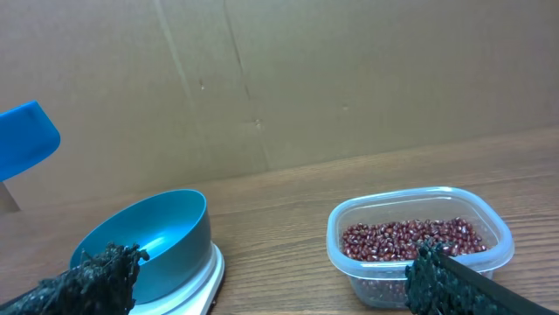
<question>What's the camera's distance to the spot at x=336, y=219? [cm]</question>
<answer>32.2 centimeters.</answer>
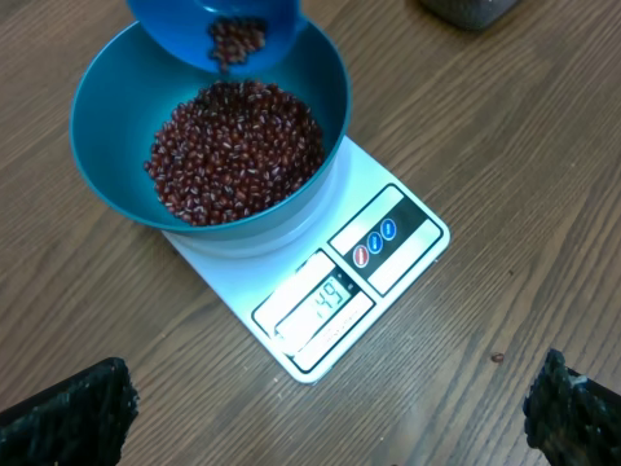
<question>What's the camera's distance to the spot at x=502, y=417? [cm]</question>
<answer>26.7 centimeters.</answer>
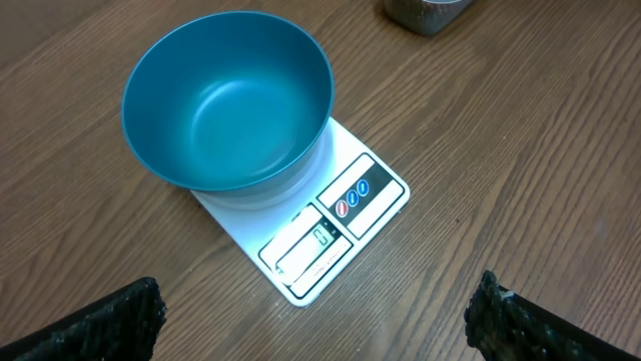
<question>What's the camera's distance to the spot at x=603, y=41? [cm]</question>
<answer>38.8 centimeters.</answer>
